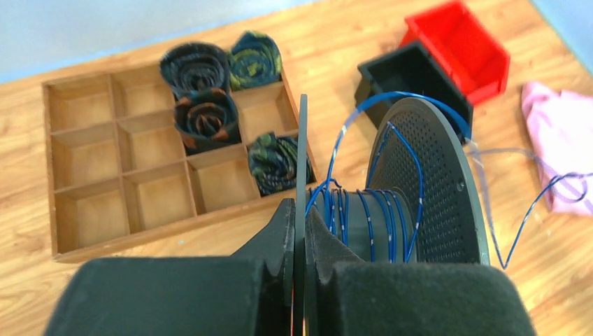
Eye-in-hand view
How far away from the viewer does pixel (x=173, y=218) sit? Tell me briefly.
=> Seen from the camera, pixel (x=173, y=218) lies at a depth of 428 mm.
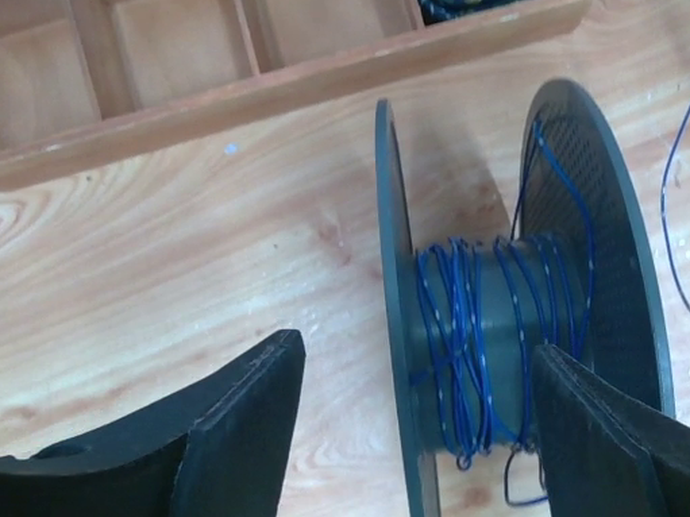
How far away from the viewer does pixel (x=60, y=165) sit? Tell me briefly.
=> Seen from the camera, pixel (x=60, y=165) lies at a depth of 344 mm.
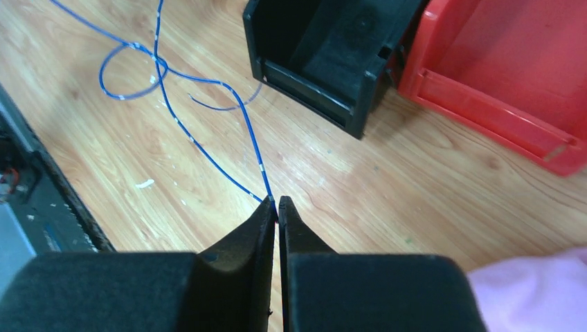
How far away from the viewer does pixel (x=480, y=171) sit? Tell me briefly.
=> Seen from the camera, pixel (x=480, y=171) lies at a depth of 229 mm.
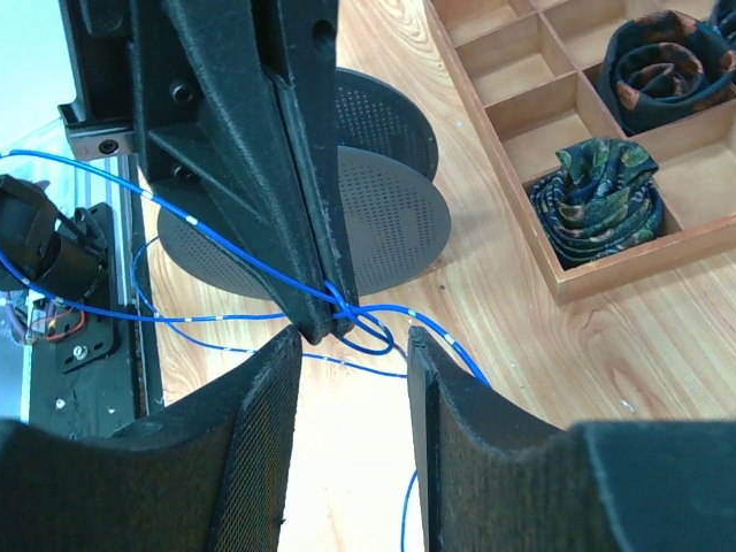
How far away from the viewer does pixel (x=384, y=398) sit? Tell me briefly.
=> Seen from the camera, pixel (x=384, y=398) lies at a depth of 391 mm.
